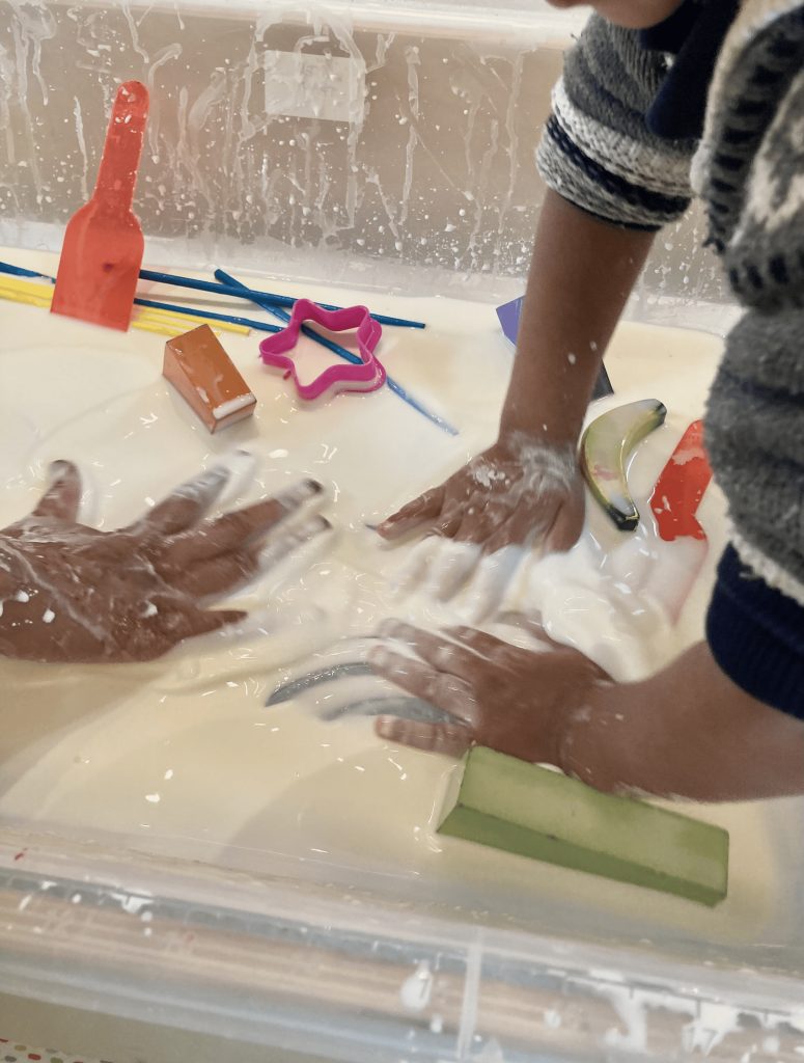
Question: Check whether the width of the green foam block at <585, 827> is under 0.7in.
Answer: nope

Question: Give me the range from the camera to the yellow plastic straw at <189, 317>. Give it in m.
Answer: 0.898m

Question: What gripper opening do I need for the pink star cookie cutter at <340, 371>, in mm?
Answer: 76mm

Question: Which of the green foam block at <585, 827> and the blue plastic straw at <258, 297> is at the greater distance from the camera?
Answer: the blue plastic straw

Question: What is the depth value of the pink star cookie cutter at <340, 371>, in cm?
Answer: 85.1cm

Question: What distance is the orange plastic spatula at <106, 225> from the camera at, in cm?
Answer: 87.8cm

